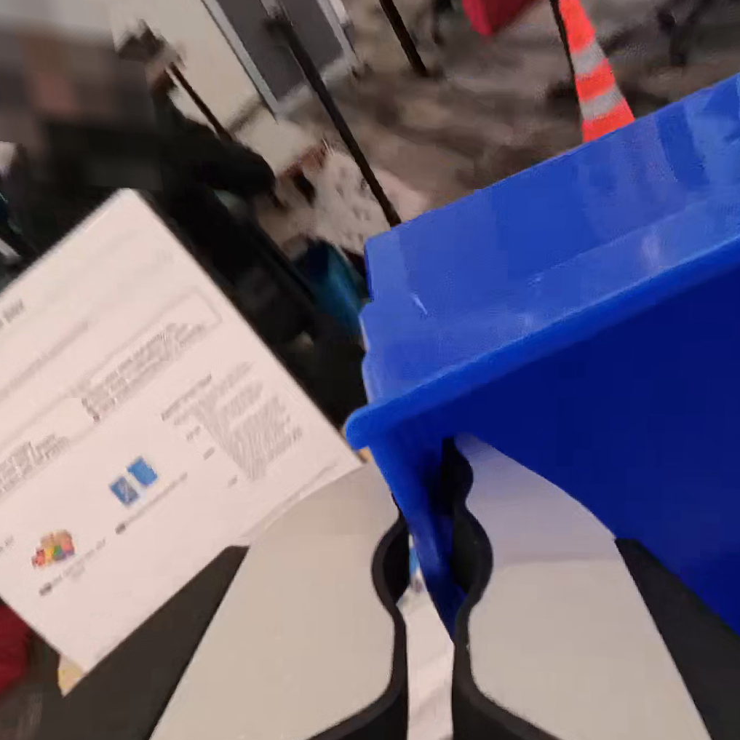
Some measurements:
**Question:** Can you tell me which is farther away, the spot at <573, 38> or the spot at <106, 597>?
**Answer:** The spot at <573, 38>.

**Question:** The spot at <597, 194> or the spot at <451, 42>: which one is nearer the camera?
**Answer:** The spot at <597, 194>.

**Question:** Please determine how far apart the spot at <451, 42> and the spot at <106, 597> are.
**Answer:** Approximately 4690 millimeters.

